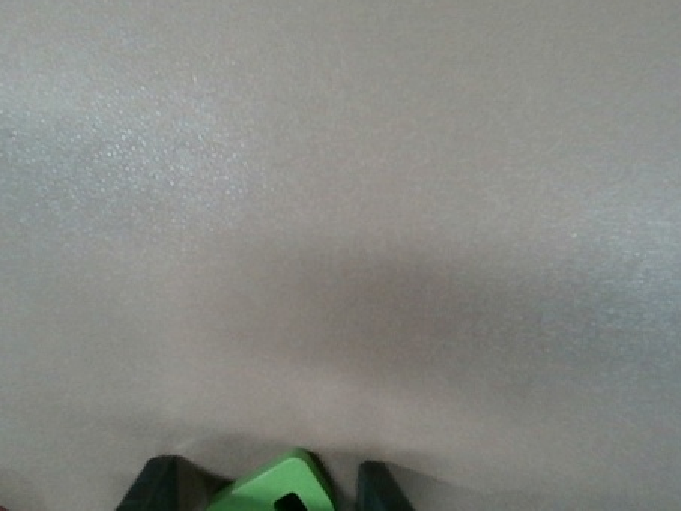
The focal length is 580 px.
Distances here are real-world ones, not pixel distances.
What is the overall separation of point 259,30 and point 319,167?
37 mm

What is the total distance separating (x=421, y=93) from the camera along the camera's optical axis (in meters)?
0.146

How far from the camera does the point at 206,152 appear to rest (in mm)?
147

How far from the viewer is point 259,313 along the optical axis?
0.148 meters

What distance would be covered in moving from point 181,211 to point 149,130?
0.072 feet

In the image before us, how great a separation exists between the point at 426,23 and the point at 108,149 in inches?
3.34

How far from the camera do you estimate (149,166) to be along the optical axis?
0.147m

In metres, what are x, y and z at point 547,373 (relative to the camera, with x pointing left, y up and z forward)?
(-0.052, -0.030, 0.148)

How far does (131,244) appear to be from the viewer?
0.148 metres

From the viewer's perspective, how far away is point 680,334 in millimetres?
148

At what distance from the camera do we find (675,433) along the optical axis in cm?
14.9

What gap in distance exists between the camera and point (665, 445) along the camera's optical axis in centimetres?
14.9

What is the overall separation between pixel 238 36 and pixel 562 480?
0.139 metres

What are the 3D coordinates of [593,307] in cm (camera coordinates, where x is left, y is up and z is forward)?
(-6.2, -1.3, 14.8)

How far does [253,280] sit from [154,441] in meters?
0.051

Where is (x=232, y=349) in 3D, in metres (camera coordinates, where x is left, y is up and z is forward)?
(0.028, -0.024, 0.148)

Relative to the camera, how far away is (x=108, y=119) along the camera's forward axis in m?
0.147

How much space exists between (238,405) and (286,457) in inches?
0.73
